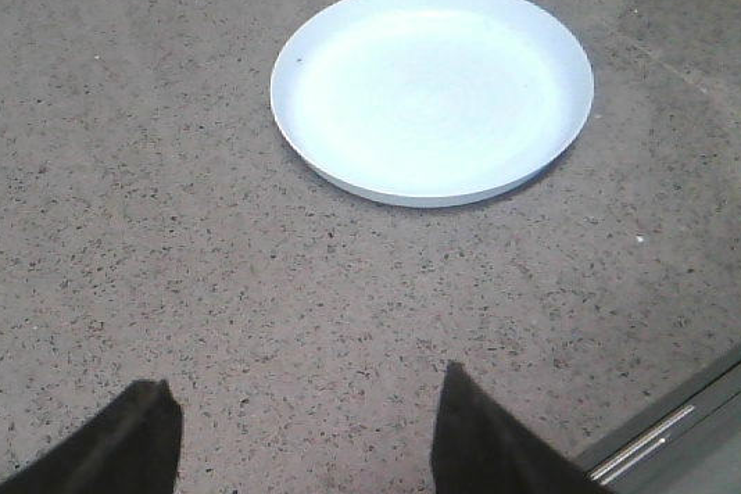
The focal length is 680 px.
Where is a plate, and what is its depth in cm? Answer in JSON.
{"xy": [423, 93], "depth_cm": 41.2}
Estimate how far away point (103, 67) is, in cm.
46.1
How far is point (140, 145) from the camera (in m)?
0.416
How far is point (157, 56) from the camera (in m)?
0.464
